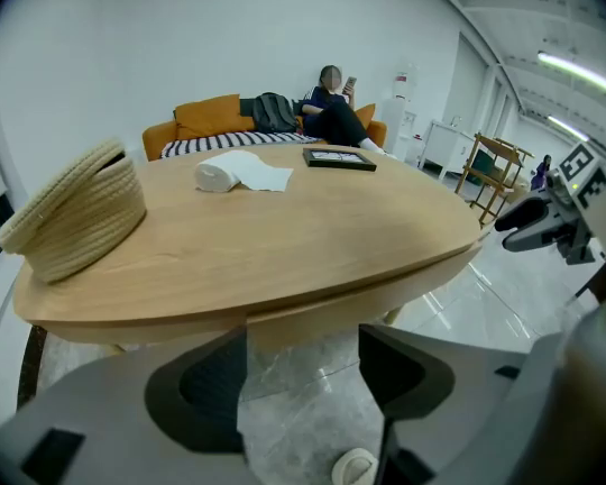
Q1. Could you check which is nearer to the camera, pixel [290, 293] or pixel [380, 198]?
A1. Pixel [290, 293]

Q2. Could you check which is nearer to the camera, pixel [228, 210] or pixel [180, 176]?
A2. Pixel [228, 210]

Q3. Could you check which is nearer to the camera, pixel [341, 364] or pixel [192, 211]?
A3. Pixel [192, 211]

